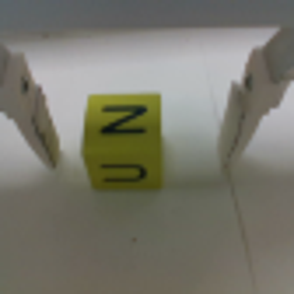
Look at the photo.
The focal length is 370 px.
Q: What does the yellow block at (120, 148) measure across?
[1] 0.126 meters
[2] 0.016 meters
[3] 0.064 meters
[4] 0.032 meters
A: [4]
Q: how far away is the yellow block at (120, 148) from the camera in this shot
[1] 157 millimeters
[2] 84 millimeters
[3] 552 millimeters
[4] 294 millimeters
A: [1]
